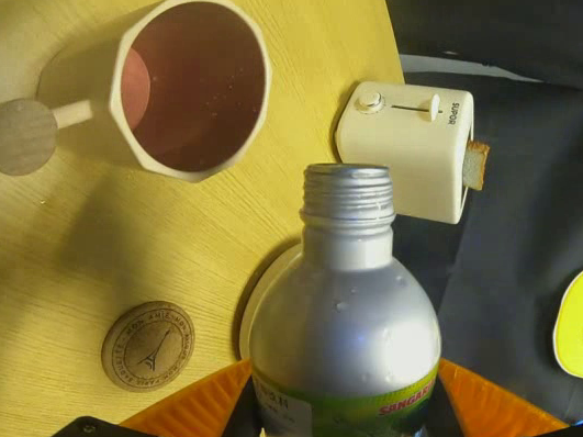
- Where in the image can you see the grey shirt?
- I don't see a grey shirt.
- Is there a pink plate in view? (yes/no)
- No
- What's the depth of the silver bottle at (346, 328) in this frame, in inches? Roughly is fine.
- 4 in or so.
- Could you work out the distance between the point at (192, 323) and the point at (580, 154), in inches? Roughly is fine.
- Estimated: 33 in.
